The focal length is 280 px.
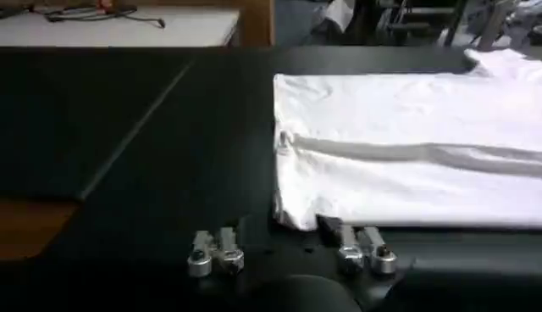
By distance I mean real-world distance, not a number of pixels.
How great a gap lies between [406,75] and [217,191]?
0.410 m

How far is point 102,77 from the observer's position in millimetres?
559

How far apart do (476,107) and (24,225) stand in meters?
0.585

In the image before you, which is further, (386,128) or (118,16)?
(118,16)

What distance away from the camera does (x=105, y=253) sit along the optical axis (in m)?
0.242

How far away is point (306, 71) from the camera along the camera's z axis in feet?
1.832

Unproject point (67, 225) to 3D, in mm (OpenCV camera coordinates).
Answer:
(-196, 67, 270)

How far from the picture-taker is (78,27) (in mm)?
929

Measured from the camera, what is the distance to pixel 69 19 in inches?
40.13

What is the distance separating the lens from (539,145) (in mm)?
332

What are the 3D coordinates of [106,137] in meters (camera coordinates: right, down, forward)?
(-0.227, -0.026, 0.387)

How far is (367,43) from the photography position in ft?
5.304

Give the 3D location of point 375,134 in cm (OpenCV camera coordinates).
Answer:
(13.8, -2.8, 36.1)

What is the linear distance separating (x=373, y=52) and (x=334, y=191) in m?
0.472

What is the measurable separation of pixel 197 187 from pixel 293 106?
19.9 cm

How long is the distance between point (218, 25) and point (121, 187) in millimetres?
772

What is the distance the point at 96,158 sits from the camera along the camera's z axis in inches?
13.81

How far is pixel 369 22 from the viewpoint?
5.152 ft

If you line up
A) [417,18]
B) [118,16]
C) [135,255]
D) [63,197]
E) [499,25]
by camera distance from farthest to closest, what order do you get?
[417,18], [499,25], [118,16], [63,197], [135,255]

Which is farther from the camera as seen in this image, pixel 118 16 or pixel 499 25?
pixel 499 25

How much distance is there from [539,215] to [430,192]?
0.090 meters

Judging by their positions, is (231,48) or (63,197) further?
(231,48)

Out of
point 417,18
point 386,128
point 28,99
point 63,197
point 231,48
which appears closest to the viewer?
point 63,197
